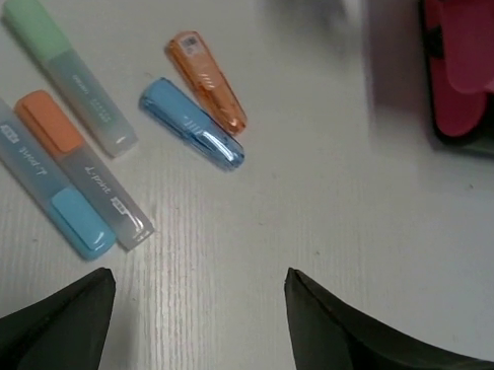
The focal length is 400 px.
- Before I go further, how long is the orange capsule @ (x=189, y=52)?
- I'd guess 84mm.
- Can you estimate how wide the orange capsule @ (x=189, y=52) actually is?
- Probably around 25mm.
